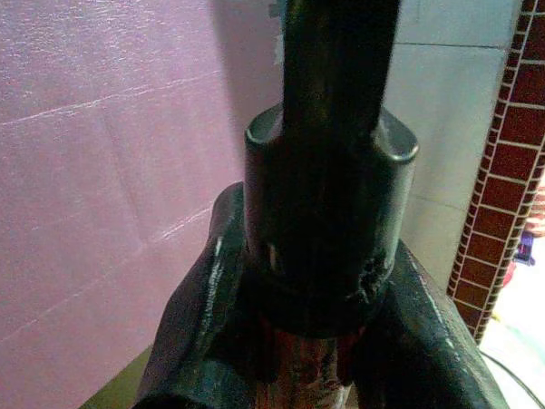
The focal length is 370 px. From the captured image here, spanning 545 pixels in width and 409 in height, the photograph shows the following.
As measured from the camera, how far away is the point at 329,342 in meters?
0.062

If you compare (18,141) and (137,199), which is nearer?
(18,141)

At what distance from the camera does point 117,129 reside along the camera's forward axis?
339 millimetres

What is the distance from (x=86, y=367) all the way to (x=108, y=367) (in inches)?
1.04

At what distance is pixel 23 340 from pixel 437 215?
1.812 ft

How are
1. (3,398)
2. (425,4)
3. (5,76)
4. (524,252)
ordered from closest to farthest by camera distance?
(5,76), (3,398), (425,4), (524,252)

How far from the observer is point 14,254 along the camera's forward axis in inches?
11.89

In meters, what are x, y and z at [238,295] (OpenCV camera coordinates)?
(-0.006, 0.015, 0.061)

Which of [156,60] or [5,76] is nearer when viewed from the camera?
[5,76]

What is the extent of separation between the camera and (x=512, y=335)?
0.891 metres

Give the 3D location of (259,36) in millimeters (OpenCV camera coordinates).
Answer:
(-16, -206, 450)

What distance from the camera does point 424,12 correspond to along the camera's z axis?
0.453m

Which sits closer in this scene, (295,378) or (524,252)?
(295,378)

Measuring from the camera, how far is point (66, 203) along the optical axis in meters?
0.323

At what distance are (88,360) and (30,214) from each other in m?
0.175

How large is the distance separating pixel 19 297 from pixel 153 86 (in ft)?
0.728

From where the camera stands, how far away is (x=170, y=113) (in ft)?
1.244

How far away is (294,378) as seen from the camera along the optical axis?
68mm

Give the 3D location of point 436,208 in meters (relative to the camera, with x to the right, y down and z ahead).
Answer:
(0.256, 0.006, 0.575)

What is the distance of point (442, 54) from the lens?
46.1 cm

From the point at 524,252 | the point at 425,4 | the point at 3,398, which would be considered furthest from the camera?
the point at 524,252

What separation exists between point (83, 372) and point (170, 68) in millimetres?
324
